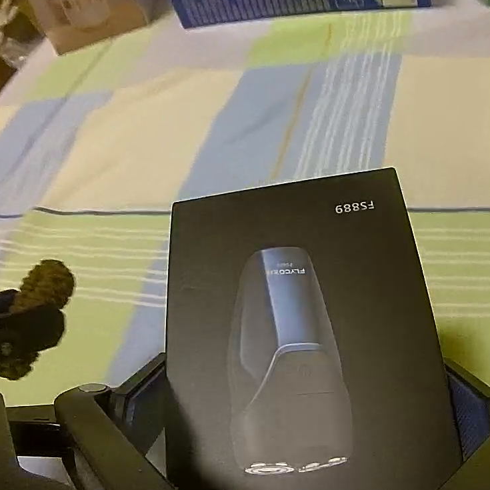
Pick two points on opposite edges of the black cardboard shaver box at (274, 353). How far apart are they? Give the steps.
True span ≈ 7.0 cm
Edge pixels: (167, 369), (435, 331)
Span in pixels = sqrt((435 - 167)^2 + (369 - 331)^2) = 271 px
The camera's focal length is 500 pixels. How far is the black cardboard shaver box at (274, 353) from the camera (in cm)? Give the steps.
Depth = focal length * true span / span in pixels = 500 * 7.0 / 271 = 12.9 cm
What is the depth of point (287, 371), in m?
0.121
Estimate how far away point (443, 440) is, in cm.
10.8
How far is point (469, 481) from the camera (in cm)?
6.4
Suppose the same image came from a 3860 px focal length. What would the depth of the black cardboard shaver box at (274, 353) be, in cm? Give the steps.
Depth = focal length * true span / span in pixels = 3860 * 7.0 / 271 = 99.7 cm
